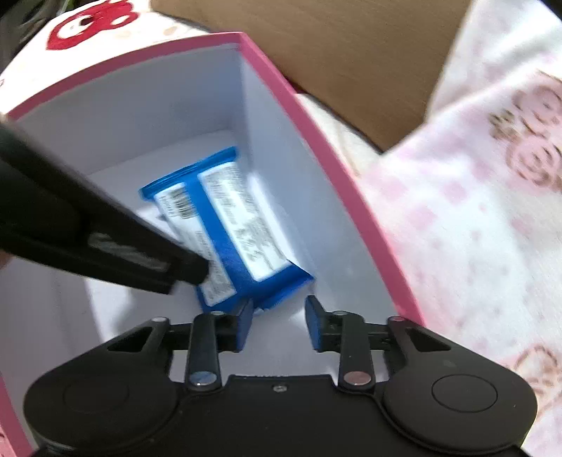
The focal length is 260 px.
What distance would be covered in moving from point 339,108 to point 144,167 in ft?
0.691

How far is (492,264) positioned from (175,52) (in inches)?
11.06

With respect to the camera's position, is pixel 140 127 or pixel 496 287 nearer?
pixel 496 287

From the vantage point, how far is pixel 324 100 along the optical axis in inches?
10.16

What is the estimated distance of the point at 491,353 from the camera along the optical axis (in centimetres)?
11.9

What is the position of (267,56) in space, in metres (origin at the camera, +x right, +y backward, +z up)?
(-0.016, -0.272, 0.240)

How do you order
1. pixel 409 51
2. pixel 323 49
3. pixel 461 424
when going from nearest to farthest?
1. pixel 461 424
2. pixel 409 51
3. pixel 323 49

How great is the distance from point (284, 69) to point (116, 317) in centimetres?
32.1

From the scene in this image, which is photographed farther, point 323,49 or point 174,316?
point 323,49

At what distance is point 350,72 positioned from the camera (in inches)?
8.16

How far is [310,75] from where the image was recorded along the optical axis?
0.806 ft

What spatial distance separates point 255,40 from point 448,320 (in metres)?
0.366

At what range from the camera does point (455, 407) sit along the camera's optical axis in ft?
0.125

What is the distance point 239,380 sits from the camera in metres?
0.057

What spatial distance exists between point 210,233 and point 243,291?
5.0cm

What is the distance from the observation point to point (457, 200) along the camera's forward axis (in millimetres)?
130

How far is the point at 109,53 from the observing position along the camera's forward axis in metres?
0.282

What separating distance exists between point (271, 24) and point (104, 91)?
0.208 meters

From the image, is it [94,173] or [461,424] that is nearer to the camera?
[461,424]

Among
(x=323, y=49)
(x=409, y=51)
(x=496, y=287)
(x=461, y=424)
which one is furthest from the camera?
(x=323, y=49)

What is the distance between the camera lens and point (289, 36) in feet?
0.752

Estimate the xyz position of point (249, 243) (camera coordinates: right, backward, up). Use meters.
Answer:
(-0.022, -0.195, 0.000)

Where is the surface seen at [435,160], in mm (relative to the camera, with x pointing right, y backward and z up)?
(98, -138, 53)
